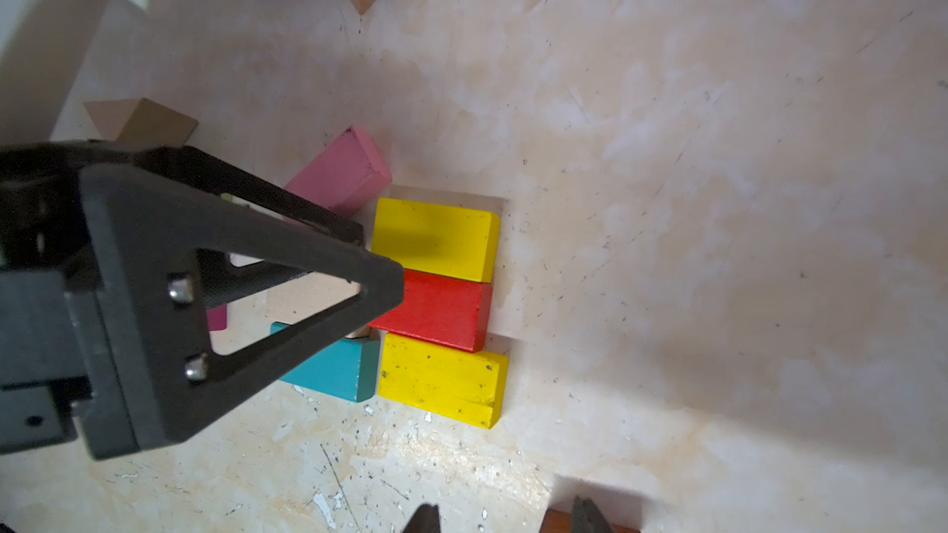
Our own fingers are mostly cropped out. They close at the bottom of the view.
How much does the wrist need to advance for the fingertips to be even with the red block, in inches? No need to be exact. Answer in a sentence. The red block lies ahead of the gripper tips, along the gripper axis, by 4 inches.
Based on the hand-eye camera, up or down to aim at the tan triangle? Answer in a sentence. Per the wrist feed, pointing the jaws at the tan triangle needs a move up.
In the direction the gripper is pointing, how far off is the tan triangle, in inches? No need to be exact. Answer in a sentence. Measured along the approach axis, the fingertips are short of the tan triangle by 7 inches.
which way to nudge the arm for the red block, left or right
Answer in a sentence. Aligning the TCP with the red block requires a shift to the left.
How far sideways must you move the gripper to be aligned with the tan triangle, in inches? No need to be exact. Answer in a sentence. Measured left/right from the fingertips, the tan triangle sits 8 inches to the left.
